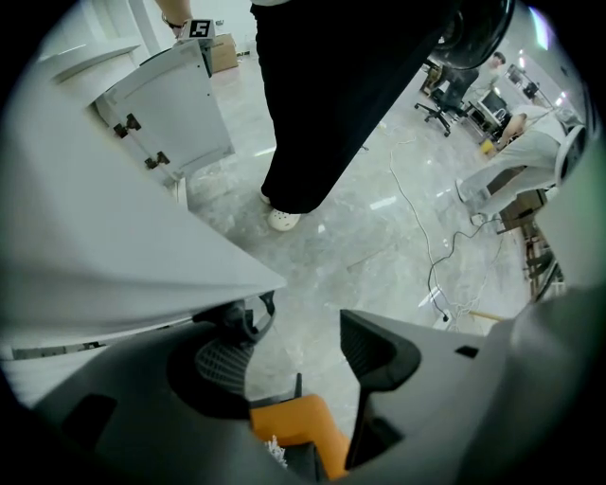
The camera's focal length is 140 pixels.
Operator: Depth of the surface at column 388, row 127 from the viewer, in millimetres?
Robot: Roughly 1061 millimeters
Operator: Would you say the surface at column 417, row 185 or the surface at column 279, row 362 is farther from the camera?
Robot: The surface at column 417, row 185
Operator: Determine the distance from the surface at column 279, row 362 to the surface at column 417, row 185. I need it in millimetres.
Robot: Roughly 1417 millimeters
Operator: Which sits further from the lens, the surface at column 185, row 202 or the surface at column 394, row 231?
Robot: The surface at column 394, row 231
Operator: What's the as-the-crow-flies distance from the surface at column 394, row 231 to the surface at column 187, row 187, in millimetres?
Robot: Roughly 1262 millimeters
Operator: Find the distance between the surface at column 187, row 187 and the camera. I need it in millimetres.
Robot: Roughly 695 millimeters
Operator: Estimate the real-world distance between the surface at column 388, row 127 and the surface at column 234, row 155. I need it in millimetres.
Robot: Roughly 1446 millimeters
